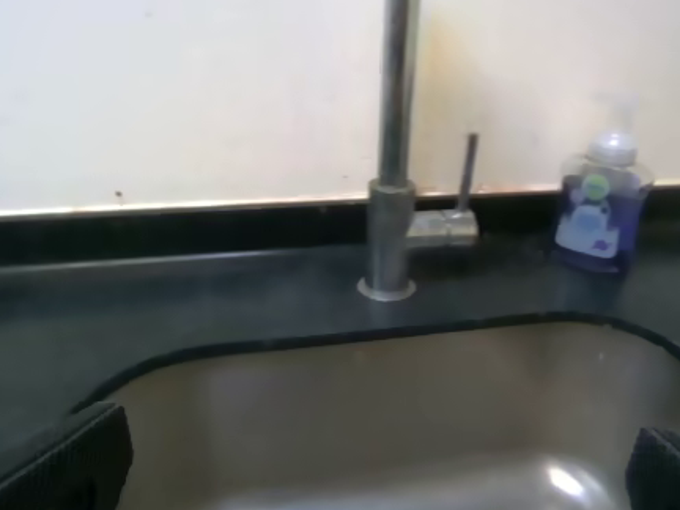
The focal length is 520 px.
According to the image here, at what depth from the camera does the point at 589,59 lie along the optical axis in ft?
1.53

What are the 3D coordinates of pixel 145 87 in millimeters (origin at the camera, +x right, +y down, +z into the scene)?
(-155, -135, 427)

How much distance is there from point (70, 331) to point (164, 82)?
8.08 inches

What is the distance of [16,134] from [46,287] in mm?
124

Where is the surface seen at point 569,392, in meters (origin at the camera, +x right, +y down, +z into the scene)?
(0.170, 0.103, 0.370)

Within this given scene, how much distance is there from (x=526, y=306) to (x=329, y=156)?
216mm

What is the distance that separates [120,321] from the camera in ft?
1.26

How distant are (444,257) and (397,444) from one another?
17.0 centimetres

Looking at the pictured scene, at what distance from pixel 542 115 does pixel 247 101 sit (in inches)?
10.80

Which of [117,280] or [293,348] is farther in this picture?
[117,280]

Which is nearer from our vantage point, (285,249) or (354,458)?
(354,458)

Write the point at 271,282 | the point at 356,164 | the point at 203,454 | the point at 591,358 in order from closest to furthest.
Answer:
1. the point at 203,454
2. the point at 591,358
3. the point at 271,282
4. the point at 356,164

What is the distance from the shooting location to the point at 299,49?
43.0 cm

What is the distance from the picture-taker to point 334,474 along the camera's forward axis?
0.35 metres

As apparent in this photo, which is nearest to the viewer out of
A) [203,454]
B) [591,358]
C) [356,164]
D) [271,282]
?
[203,454]

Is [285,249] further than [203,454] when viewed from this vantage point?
Yes

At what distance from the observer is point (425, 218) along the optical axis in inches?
15.36

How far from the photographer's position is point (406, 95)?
1.178ft

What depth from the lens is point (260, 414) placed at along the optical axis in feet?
1.16

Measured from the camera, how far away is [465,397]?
375mm

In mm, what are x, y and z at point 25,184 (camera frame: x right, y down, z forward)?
(-259, -58, 445)

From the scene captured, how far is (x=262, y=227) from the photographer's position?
468 millimetres

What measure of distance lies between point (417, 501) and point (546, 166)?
1.123ft
